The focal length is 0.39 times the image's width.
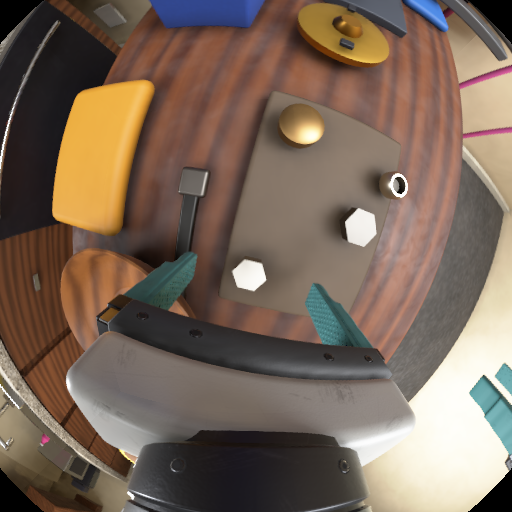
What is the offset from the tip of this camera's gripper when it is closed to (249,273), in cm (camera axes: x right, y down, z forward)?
(-0.4, -0.5, 1.9)

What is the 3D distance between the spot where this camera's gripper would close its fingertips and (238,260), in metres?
0.048

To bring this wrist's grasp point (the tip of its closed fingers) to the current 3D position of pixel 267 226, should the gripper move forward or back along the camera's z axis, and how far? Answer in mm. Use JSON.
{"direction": "forward", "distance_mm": 30}

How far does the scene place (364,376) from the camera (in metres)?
0.058

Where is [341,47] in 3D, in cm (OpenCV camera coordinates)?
(10.6, -25.8, 13.4)

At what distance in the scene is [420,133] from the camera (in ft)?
0.636

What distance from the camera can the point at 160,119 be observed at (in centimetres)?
19.8

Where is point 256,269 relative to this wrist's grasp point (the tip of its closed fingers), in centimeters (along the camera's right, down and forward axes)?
(0.3, -0.9, 1.8)

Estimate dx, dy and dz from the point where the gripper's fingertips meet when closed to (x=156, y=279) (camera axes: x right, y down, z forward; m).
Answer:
(-0.057, -0.009, -0.074)

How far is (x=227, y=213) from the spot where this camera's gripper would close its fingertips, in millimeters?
95

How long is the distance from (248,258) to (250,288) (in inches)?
1.25

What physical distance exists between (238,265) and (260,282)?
0.029 m

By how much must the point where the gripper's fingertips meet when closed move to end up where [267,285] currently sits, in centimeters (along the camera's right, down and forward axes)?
(1.6, 1.2, 4.9)

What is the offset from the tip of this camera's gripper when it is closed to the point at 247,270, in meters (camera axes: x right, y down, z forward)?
(-0.006, -0.008, 0.019)

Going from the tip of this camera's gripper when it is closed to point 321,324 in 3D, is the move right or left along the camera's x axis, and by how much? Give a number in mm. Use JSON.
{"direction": "right", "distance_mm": 53}

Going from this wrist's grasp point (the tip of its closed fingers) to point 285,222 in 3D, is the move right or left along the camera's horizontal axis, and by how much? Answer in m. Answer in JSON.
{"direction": "right", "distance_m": 0.034}

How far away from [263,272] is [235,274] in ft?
0.094

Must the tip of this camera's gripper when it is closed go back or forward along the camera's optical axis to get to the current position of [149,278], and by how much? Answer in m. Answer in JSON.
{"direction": "back", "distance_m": 0.075}

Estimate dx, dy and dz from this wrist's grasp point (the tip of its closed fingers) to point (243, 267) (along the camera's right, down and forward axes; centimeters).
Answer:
(-1.0, -1.1, 1.8)

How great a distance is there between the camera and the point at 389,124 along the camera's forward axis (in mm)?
195
